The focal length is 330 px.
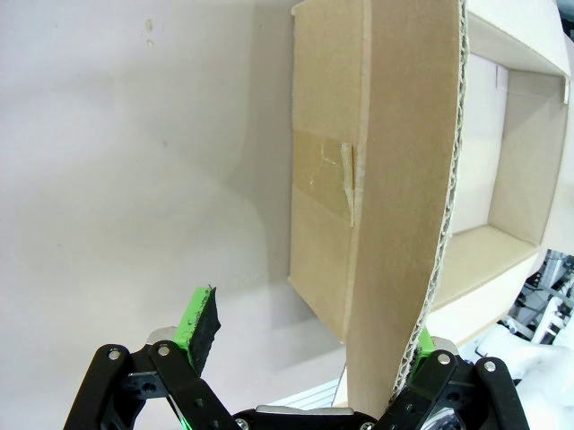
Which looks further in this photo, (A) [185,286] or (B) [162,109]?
(A) [185,286]

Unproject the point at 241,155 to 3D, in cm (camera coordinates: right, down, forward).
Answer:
(-3.6, -5.1, 25.5)

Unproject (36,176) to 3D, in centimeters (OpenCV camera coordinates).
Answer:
(-18.6, -3.2, 18.9)

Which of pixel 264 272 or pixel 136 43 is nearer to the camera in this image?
pixel 136 43

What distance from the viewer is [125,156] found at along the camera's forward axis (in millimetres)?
216

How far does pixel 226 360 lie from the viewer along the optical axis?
32.5cm

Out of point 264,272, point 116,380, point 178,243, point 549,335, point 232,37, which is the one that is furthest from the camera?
point 549,335

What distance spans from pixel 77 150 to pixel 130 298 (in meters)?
0.132

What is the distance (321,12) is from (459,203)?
0.322 meters

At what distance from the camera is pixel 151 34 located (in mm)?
192

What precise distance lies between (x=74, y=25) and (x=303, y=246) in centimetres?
24.9

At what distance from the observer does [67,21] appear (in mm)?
160

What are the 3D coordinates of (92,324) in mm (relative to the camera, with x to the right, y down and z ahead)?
(-175, 95, 247)

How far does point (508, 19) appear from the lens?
0.626 ft

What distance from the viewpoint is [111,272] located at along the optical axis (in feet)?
0.788

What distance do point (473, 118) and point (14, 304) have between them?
0.537m

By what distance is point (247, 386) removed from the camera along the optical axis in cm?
35.3

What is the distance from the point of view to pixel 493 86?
1.158 ft

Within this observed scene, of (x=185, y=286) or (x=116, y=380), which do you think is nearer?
(x=116, y=380)

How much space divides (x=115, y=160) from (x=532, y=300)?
84.04 inches

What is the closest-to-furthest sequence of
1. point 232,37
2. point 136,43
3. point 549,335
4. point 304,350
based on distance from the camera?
point 136,43 → point 232,37 → point 304,350 → point 549,335

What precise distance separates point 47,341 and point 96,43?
260 mm

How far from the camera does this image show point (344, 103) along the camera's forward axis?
16.3 centimetres
